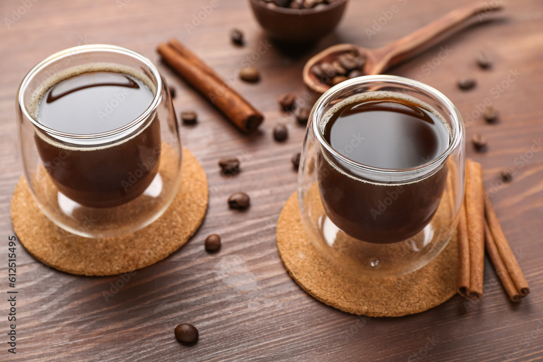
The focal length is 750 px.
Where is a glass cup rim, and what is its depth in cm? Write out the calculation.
Pixel: (390, 81)
Edges: (311, 112), (463, 131)
Span in pixels = √((463 − 311)² + (131 − 112)²) = 153 px
Actual span ≈ 7.1 cm
Distance = focal length × actual span / span in pixels = 750 × 7.1 / 153 = 34.8 cm
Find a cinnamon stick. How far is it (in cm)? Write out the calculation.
Pixel: (475, 226)
Edges: (472, 160), (477, 298)
Span in pixels = √((477 − 472)² + (298 − 160)²) = 138 px
Actual span ≈ 7.1 cm
Distance = focal length × actual span / span in pixels = 750 × 7.1 / 138 = 38.6 cm
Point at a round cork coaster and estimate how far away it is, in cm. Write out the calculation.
Pixel: (115, 247)
Edges: (24, 246), (204, 215)
Span in pixels = √((204 − 24)² + (246 − 215)²) = 183 px
Actual span ≈ 9.4 cm
Distance = focal length × actual span / span in pixels = 750 × 9.4 / 183 = 38.5 cm
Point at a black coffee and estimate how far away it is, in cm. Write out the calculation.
Pixel: (382, 148)
Edges: (374, 242), (389, 92)
Span in pixels = √((389 − 374)² + (242 − 92)²) = 151 px
Actual span ≈ 7.1 cm
Distance = focal length × actual span / span in pixels = 750 × 7.1 / 151 = 35.3 cm
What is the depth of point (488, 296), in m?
0.371
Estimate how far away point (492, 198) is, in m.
0.411
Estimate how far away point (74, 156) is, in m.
0.349
